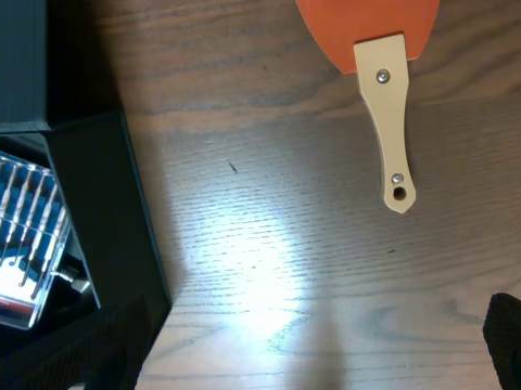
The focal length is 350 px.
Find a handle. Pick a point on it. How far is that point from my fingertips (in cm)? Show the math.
Where the fingertips would meet: at (314, 322), depth ≈ 9.5 cm
Handle: at (379, 53), depth ≈ 23.2 cm
Forward = object depth − fingertip depth = 23.2 − 9.5 = 13.7 cm
Right of the fingertips ≈ 4.3 cm
Down from the fingertips ≈ -12.7 cm
Distance = √(forward² + right² + down²) = √(13.7² + 4.3² + (-12.7)²) = 19.2 cm
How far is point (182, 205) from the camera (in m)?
0.29
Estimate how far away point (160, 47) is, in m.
0.24
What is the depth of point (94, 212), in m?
0.22
